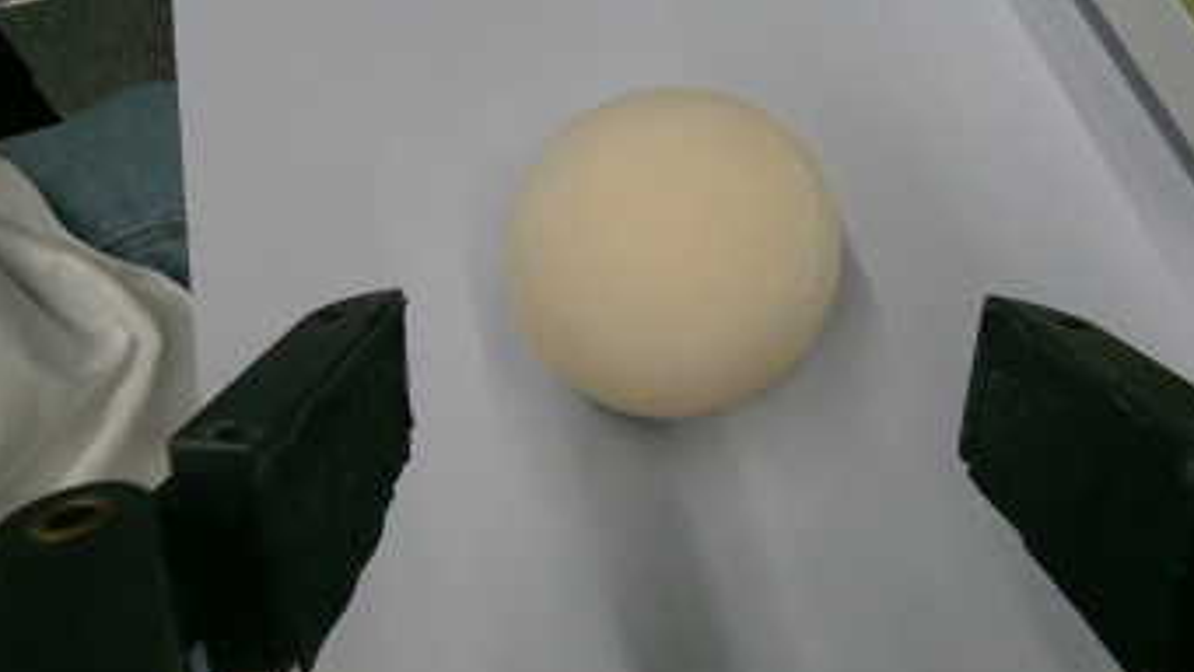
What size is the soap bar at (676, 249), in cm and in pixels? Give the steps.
Real size: about 6.5 cm
Edges: (555, 370), (791, 135)
Size in pixels = sqrt((791 - 555)^2 + (370 - 135)^2) = 333 px
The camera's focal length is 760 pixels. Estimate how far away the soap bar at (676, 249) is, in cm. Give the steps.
Distance from the camera = focal length * real size / size in pixels = 760 * 6.5 / 333 = 14.8 cm
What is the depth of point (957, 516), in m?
0.155
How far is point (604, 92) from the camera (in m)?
0.199
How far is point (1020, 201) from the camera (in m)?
0.180
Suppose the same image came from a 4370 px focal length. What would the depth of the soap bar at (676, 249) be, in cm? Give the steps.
Distance from the camera = focal length * real size / size in pixels = 4370 * 6.5 / 333 = 85.3 cm
